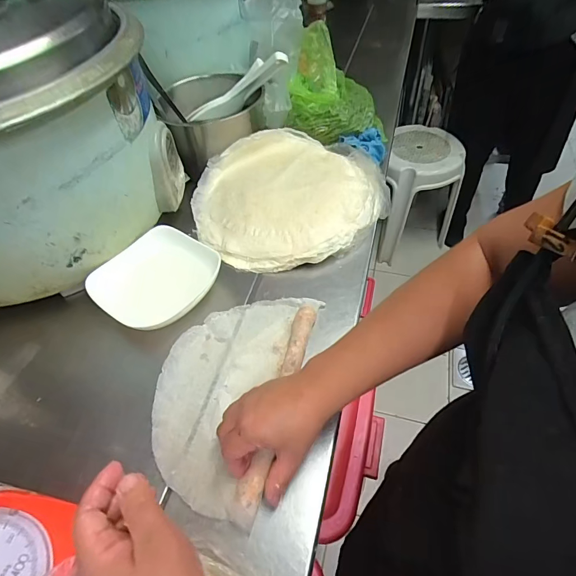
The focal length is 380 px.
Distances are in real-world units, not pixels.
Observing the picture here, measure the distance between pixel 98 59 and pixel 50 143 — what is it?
4.22 inches

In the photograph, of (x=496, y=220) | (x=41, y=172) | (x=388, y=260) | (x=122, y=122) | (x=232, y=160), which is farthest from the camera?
(x=388, y=260)

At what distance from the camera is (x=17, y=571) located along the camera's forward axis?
303 mm

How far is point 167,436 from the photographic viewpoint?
396 millimetres

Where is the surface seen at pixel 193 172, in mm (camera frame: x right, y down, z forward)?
(-174, -214, 700)

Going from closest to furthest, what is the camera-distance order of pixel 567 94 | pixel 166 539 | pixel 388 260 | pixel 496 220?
pixel 166 539, pixel 496 220, pixel 567 94, pixel 388 260

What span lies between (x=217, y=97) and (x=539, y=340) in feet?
2.304

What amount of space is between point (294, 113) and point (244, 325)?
1.376 ft

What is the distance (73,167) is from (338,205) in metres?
0.334

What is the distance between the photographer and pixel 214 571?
0.309m

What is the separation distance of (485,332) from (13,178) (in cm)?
44.1

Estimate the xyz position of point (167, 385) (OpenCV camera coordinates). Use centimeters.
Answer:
(-13.8, 11.2, 43.5)

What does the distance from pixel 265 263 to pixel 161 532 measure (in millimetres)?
358

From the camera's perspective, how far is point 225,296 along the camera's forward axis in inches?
21.55

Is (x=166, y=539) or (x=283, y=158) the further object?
(x=283, y=158)

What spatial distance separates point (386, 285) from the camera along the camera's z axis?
1.563 metres

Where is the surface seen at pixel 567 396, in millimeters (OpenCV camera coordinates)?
(129, 50, 176)

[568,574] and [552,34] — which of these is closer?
[568,574]

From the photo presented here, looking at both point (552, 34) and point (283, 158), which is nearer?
point (283, 158)

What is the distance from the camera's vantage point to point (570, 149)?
203.5cm

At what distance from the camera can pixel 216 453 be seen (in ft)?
1.239

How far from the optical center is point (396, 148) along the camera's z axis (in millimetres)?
1404

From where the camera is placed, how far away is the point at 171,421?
1.340 ft
